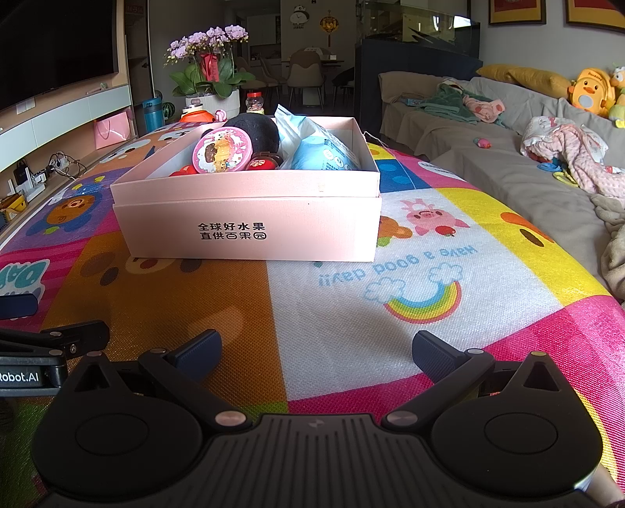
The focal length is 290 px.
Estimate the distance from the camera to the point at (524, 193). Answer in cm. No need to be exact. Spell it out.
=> Fifty-five centimetres
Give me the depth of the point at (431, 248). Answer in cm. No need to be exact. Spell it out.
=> Twenty-one centimetres
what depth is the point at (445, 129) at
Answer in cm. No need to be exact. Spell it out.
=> One hundred one centimetres
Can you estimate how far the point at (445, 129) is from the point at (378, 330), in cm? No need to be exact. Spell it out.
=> One hundred fourteen centimetres
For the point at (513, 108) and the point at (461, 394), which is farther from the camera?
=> The point at (513, 108)
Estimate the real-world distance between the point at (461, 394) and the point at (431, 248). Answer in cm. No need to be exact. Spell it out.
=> Sixteen centimetres
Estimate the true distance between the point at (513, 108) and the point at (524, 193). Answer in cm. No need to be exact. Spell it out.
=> One hundred eight centimetres
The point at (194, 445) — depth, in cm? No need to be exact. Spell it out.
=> Five centimetres
